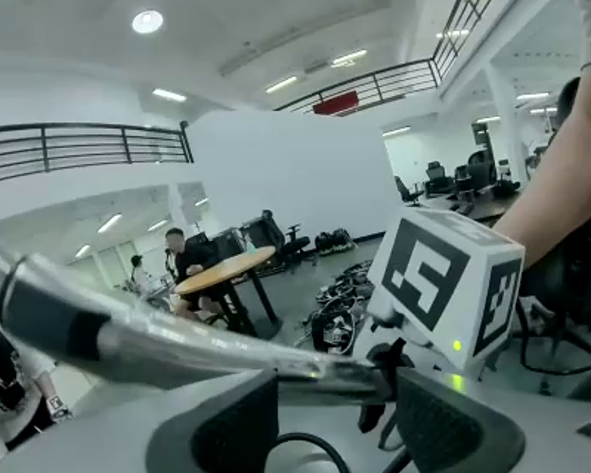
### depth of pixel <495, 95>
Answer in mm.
2186 millimetres.

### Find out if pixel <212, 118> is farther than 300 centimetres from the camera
Yes.

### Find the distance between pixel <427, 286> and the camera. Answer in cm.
11.2 centimetres.

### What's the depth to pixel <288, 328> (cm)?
205.2 centimetres.

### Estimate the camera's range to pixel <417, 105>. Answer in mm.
4668 millimetres.

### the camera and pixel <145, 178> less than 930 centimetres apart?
Yes.

